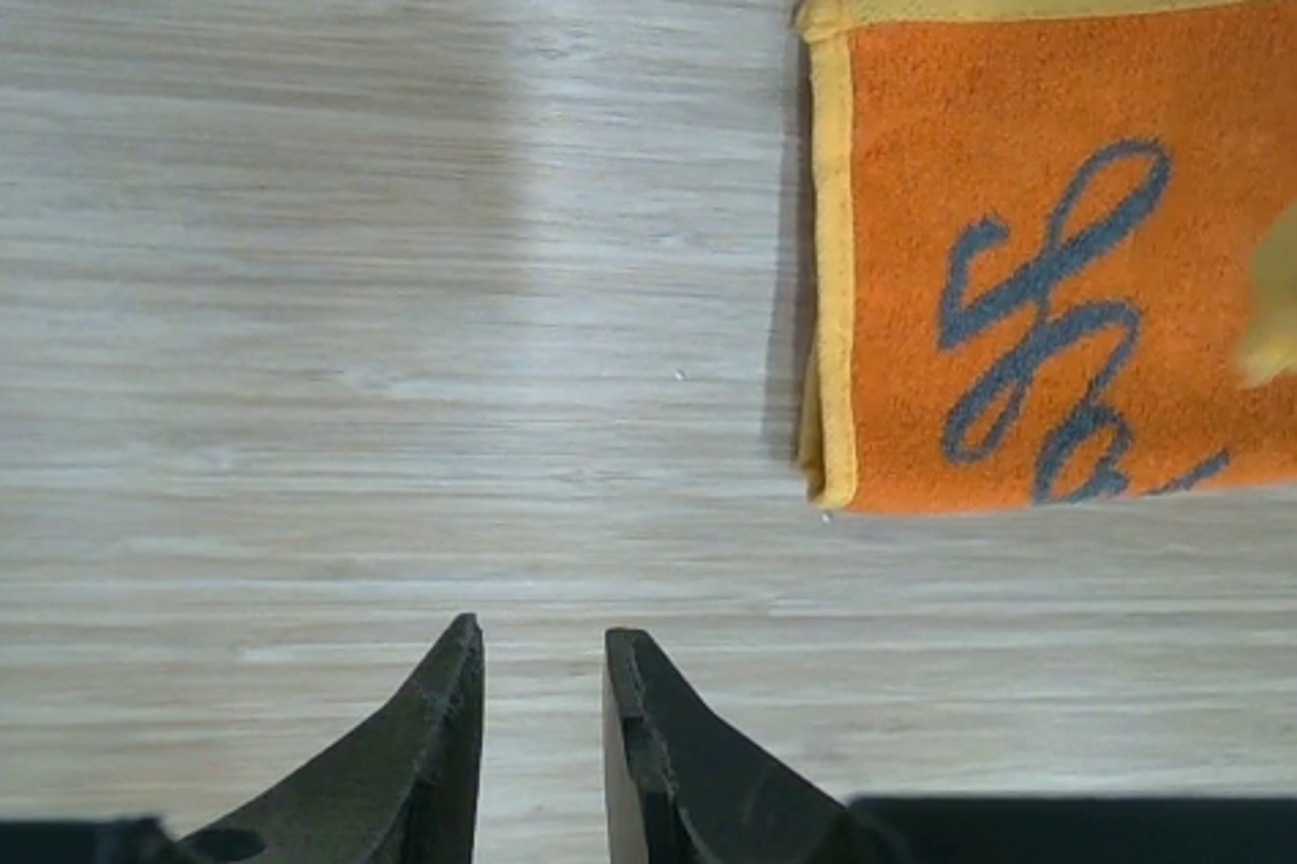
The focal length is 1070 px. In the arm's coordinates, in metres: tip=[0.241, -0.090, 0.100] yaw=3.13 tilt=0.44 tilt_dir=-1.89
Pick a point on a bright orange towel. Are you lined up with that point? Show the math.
Bright orange towel: at (1066, 140)
Where the gripper would land: (494, 412)
Gap right in the picture: about 0.116 m
Gap up in the picture: about 0.056 m
Picture right, in the arm's axes = (cos(yaw), sin(yaw)) = (cos(3.13), sin(3.13)) = (-1.000, 0.012)
Picture up, in the arm's axes = (-sin(yaw), cos(yaw)) = (-0.012, -1.000)
Move = gap right * picture right + gap up * picture up = 0.116 * (-1.000, 0.012) + 0.056 * (-0.012, -1.000) = (-0.117, -0.055) m
Target = tip + move = (0.241, -0.090) + (-0.117, -0.055) = (0.124, -0.145) m
Distance to move = sqrt((-0.117)^2 + (-0.055)^2) = 0.129 m
Lined up (within 0.02 m)? 0.129 >= 0.02, so no
